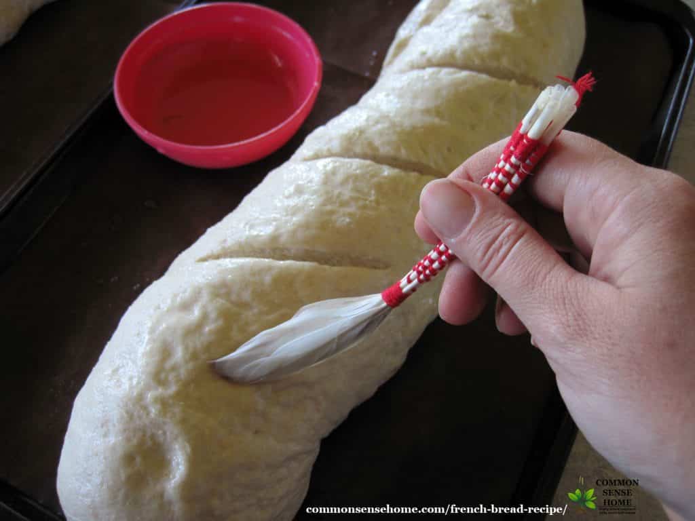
Question: I want to know how far the pastry brush at pixel (372, 311) is from the camera.
Answer: About 27.4 cm

Question: The bread dough loaf at pixel (423, 119) is how far from the camera?
Answer: About 33.4 cm

Question: How much farther from the viewer is the spot at pixel (96, 280) than the spot at pixel (294, 357)?
Answer: About 9.4 cm

Question: Tell me the distance from the camera to the spot at pixel (66, 373).
Answer: About 34.6 cm

Question: Camera distance of the spot at pixel (345, 151)?
Answer: About 32.8 cm

